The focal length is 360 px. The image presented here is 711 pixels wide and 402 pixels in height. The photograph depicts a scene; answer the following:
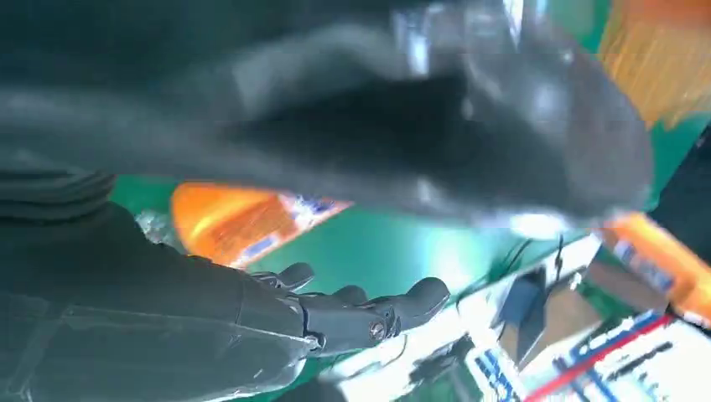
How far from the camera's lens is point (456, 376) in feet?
7.577

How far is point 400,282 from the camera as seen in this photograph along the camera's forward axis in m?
0.597

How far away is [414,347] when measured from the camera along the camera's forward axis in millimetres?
831

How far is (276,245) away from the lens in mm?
309

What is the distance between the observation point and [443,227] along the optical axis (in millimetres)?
528

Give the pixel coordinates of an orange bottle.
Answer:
(230, 221)

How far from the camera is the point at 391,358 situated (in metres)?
0.824

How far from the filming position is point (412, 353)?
33.51 inches
